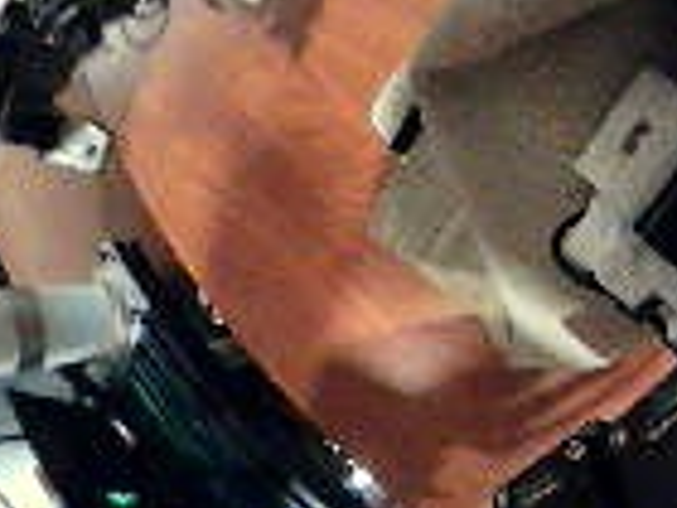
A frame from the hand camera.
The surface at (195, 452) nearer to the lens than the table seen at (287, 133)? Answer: No
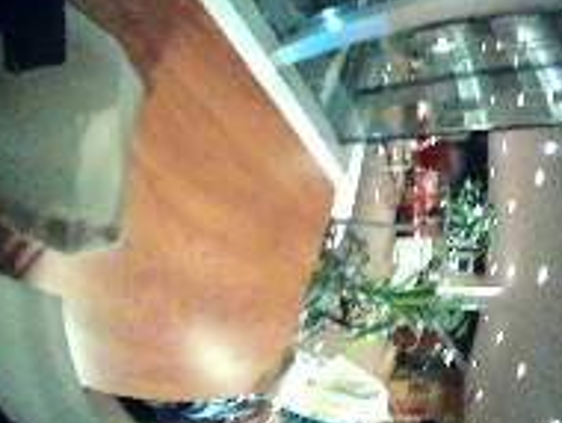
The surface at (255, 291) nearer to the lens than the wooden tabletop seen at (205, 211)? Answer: No
